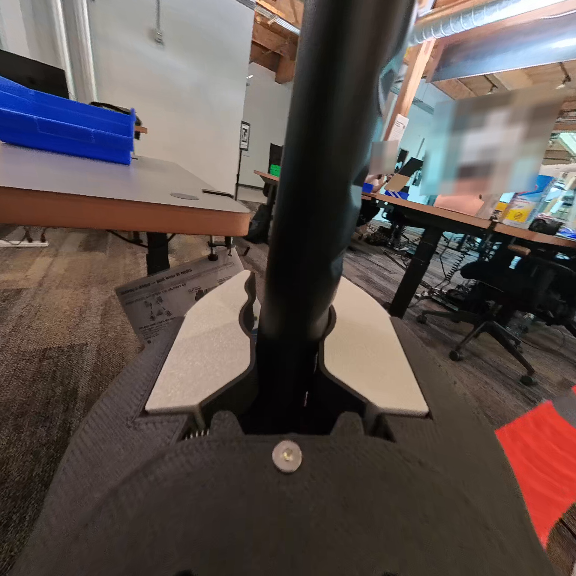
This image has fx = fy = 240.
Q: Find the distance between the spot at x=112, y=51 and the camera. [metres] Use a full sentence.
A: The spot at x=112, y=51 appears at a camera distance of 3.327 m.
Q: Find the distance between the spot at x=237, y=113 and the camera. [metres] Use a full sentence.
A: The spot at x=237, y=113 appears at a camera distance of 4.404 m.
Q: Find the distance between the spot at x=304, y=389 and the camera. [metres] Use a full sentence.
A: The spot at x=304, y=389 appears at a camera distance of 0.093 m.
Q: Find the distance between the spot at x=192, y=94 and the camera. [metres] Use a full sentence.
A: The spot at x=192, y=94 appears at a camera distance of 3.955 m.
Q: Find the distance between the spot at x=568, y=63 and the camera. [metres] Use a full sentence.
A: The spot at x=568, y=63 appears at a camera distance of 3.797 m.
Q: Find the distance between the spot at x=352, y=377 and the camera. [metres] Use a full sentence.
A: The spot at x=352, y=377 appears at a camera distance of 0.070 m.
